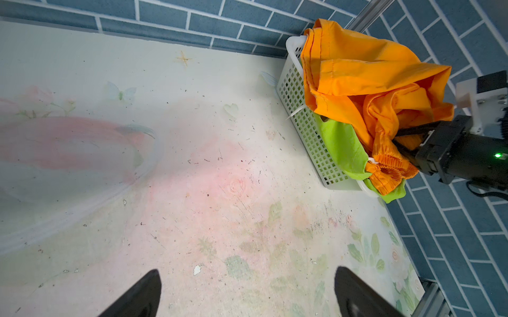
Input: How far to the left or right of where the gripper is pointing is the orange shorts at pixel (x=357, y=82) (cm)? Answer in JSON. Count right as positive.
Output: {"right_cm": 18.4}
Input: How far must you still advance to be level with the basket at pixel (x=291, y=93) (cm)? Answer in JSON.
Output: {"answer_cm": 38.3}
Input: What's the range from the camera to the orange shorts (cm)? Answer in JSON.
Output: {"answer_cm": 29.1}
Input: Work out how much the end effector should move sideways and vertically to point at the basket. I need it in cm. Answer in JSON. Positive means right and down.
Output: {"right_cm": 10.7, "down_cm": -5.3}
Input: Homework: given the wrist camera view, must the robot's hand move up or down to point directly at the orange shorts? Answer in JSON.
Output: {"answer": "up"}
